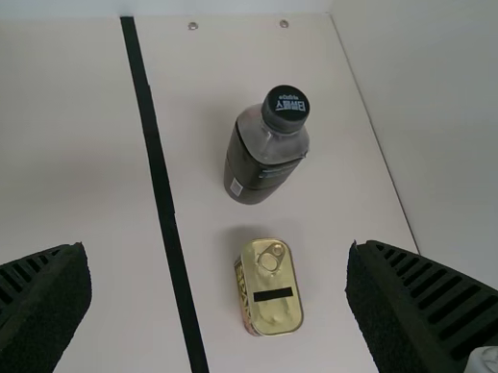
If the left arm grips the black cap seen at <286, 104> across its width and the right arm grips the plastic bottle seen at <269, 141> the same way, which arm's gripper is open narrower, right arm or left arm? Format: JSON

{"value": "left arm"}

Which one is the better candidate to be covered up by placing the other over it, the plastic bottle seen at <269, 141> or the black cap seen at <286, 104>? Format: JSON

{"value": "the black cap"}

